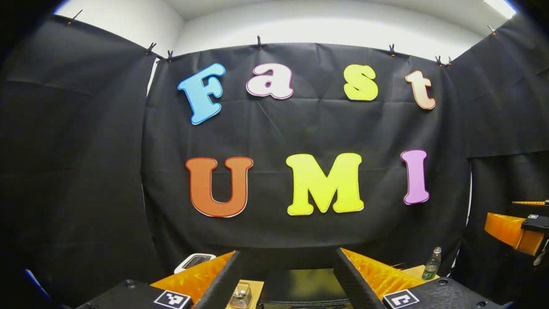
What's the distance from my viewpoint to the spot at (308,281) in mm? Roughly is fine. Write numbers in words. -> Four hundred forty-one millimetres
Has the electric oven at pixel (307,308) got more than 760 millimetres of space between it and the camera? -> No
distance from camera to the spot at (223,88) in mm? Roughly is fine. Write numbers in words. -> Eight hundred sixty-five millimetres
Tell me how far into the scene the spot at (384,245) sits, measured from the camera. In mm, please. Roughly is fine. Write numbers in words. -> Seven hundred three millimetres
